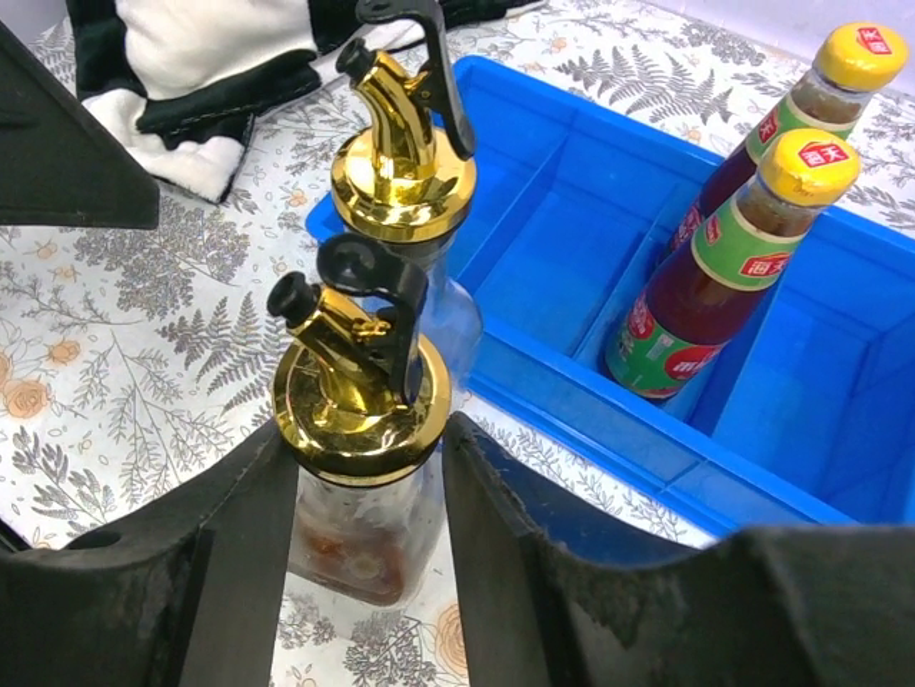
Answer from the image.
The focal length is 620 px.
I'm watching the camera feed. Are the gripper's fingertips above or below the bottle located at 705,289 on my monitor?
below

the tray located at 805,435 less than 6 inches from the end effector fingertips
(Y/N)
N

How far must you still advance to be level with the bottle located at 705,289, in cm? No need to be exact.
13 centimeters

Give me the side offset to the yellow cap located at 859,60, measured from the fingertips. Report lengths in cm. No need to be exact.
right 21 centimeters

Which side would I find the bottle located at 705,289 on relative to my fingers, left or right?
right

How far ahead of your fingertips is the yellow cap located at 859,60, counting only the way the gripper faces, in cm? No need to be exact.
19 centimeters

